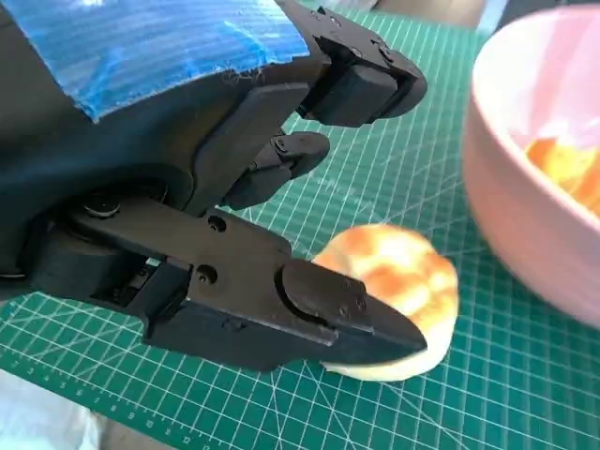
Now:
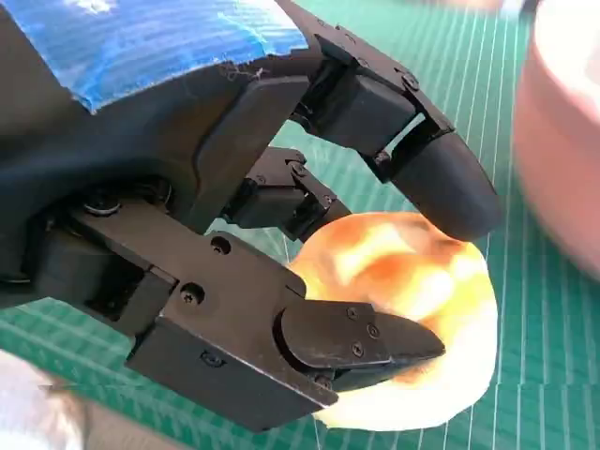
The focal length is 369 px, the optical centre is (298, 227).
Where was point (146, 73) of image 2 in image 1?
moved
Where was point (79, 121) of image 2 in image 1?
on the gripper
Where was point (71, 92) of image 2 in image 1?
moved
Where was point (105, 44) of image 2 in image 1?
moved
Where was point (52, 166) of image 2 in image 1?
on the gripper
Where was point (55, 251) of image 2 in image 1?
on the gripper
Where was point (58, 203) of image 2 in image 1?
on the gripper
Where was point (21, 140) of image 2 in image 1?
on the gripper
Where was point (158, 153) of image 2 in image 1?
on the gripper
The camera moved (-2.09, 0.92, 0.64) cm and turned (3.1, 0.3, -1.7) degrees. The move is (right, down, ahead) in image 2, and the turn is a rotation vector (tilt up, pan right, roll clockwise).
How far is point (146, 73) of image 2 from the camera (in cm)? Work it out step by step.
Same point in image 1: it moved, so can't triangulate
Depth ≈ 5.4 cm
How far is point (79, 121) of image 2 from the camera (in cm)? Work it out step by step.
Same point in image 1: it moves with the camera, so can't triangulate
Depth ≈ 5.1 cm
